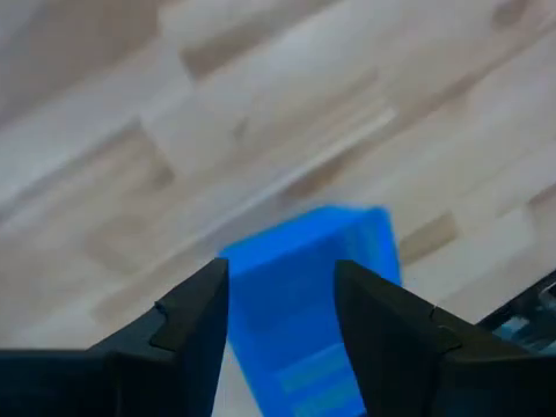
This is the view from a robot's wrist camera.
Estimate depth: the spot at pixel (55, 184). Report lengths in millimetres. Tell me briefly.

The distance between the lens and the spot at pixel (55, 184) is 219 millimetres.

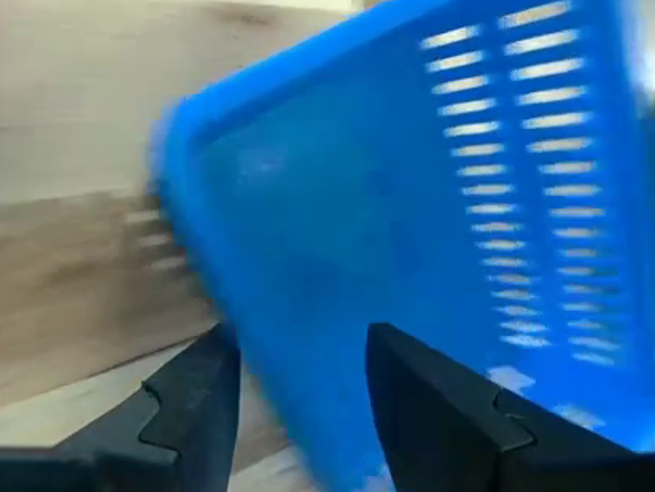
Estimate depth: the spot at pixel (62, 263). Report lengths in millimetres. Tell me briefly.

The distance between the lens and the spot at pixel (62, 263) is 114 millimetres.

